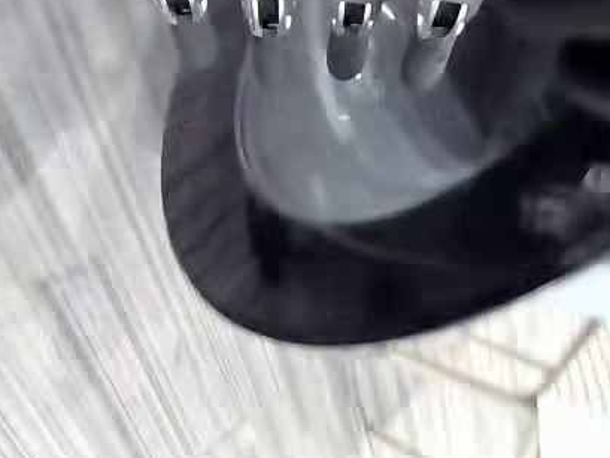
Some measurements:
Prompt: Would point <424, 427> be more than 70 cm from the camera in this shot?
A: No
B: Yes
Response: B

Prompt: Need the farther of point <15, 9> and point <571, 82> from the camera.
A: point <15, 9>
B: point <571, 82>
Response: A

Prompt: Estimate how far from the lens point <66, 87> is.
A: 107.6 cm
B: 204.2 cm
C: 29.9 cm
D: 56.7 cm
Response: D

